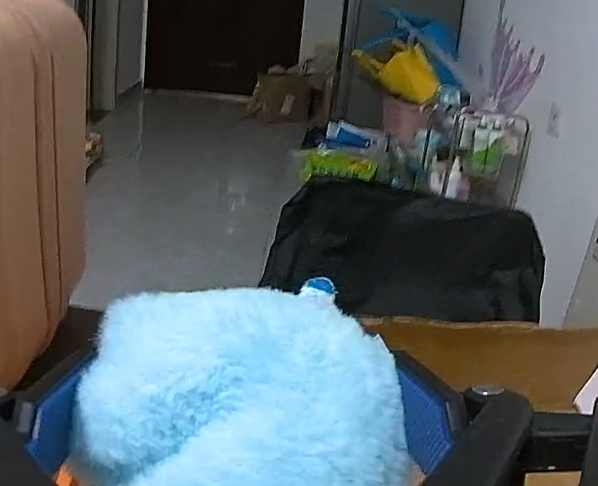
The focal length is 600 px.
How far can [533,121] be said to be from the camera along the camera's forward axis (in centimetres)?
174.9

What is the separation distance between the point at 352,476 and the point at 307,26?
449.0cm

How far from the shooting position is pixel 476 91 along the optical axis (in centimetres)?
206.5

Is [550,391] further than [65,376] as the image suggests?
Yes

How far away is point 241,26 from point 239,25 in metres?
0.019

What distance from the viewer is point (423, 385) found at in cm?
12.2

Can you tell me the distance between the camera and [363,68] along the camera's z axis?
2537 mm

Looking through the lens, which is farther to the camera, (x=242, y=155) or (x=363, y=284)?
(x=242, y=155)

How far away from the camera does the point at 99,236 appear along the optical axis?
7.216 ft

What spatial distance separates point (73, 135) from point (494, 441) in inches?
12.63

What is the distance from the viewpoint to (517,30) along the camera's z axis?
1907mm

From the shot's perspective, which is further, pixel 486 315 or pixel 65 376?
pixel 486 315

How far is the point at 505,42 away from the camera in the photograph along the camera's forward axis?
6.566ft

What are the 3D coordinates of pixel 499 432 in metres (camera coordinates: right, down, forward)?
(0.033, 0.030, 0.090)

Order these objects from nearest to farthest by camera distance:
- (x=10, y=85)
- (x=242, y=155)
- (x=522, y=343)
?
(x=10, y=85), (x=522, y=343), (x=242, y=155)

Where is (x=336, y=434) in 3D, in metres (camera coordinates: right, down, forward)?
(0.007, 0.036, 0.110)

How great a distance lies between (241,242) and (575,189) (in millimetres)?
1288

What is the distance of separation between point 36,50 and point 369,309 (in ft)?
2.840

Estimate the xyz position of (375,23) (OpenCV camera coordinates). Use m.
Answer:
(0.355, -0.976, 2.567)

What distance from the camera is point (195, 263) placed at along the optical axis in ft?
6.963

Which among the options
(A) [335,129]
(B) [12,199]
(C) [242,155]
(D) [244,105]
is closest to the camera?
(B) [12,199]

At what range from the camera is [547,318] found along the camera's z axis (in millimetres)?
1515

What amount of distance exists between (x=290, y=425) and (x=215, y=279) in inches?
77.19
